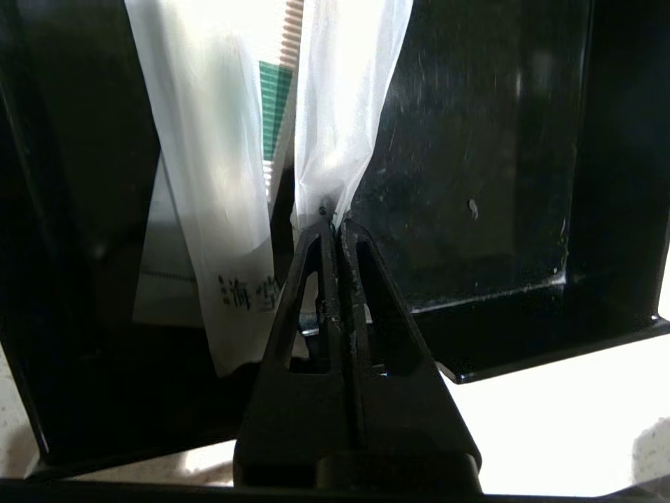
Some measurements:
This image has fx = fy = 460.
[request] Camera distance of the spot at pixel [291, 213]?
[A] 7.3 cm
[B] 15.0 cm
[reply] [B]
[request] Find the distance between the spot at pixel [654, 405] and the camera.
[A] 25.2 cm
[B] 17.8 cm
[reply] [A]
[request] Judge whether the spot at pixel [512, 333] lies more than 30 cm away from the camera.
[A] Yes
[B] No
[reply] [B]
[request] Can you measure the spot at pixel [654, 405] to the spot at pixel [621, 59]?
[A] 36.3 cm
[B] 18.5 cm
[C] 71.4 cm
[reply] [B]
